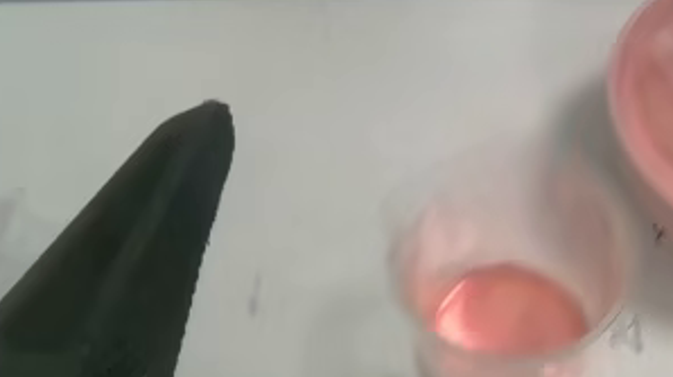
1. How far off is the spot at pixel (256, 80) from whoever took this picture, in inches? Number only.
16.5
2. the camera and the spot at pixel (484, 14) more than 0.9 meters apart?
nope
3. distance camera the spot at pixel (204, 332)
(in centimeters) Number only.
35.0
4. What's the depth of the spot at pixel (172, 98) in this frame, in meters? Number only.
0.424
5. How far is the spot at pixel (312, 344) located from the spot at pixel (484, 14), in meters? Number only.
0.210
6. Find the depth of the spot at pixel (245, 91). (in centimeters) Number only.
41.7
